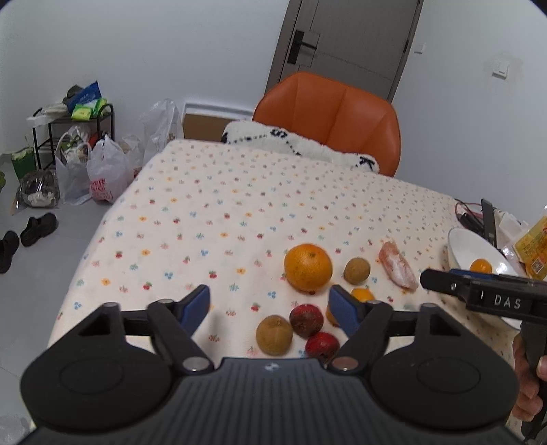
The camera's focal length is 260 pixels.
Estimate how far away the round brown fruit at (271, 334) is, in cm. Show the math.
Actual size ≈ 2.5 cm
Endpoints: (255, 332), (292, 338)
Size in pixels = √((292 - 255)² + (338 - 332)²) = 37 px
Depth = focal length × actual size / size in pixels = 260 × 2.5 / 37 = 17.6 cm
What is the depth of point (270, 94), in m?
0.729
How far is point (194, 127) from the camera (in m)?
1.455
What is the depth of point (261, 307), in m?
0.198
